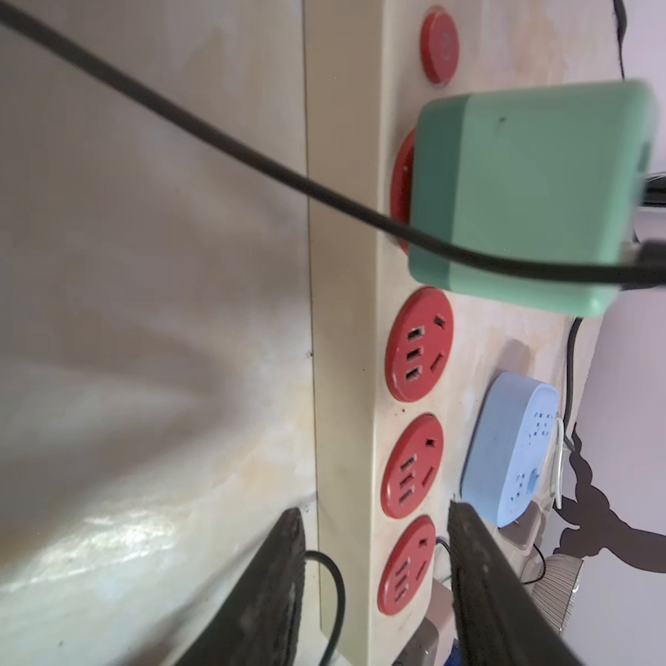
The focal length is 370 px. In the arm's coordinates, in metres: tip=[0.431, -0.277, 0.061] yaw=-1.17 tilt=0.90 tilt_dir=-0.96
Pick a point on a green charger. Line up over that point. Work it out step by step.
Green charger: at (529, 165)
Where the gripper would land: (267, 459)
Offset right in the picture ≈ 0.022 m
Offset up in the picture ≈ 0.082 m
Picture right, in the arm's axes = (cos(yaw), sin(yaw)) = (cos(-1.17), sin(-1.17)) = (0.390, -0.921)
Picture up, in the arm's axes = (-sin(yaw), cos(yaw)) = (0.921, 0.390)
Move = offset right * picture right + offset up * picture up = 0.022 * (0.390, -0.921) + 0.082 * (0.921, 0.390) = (0.084, 0.012) m
New position = tip + move = (0.431, -0.277) + (0.084, 0.012) = (0.515, -0.265) m
Distance to move = sqrt(0.084^2 + 0.012^2) = 0.085 m
Lined up before the move (within 0.02 m)? 0.085 >= 0.02, so no
